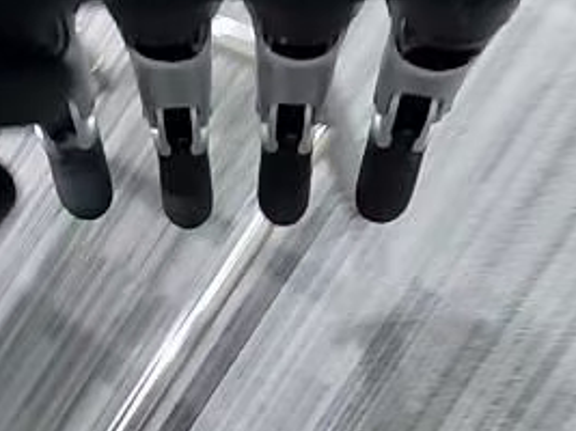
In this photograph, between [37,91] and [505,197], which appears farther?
[505,197]

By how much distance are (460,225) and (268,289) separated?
0.198 metres

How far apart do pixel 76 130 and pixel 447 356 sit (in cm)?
54.5

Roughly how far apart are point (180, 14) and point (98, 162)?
6.5 centimetres

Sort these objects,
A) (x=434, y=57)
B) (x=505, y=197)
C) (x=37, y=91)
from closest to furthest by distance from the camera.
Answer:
(x=37, y=91)
(x=434, y=57)
(x=505, y=197)

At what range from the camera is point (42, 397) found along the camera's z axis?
2.340 feet

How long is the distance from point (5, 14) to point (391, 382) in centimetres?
60.9

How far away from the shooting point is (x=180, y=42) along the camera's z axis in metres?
0.152

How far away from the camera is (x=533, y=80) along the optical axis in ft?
2.411

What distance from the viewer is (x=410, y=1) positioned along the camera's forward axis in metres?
0.102

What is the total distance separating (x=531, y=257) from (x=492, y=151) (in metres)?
0.116

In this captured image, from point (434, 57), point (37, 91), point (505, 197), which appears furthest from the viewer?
point (505, 197)

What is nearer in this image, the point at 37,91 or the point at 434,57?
the point at 37,91

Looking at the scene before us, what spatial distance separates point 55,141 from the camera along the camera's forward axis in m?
0.150

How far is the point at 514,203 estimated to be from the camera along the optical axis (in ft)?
2.250

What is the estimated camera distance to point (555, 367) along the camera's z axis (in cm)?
61.5

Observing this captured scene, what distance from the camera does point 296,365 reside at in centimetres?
65.7

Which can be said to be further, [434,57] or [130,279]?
[130,279]

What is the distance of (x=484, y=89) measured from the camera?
2.437ft

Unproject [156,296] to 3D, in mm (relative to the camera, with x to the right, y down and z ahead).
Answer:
(-141, 85, 717)

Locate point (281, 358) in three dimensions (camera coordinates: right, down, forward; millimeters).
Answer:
(-6, 142, 665)

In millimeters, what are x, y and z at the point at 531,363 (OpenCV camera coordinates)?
(218, 134, 620)
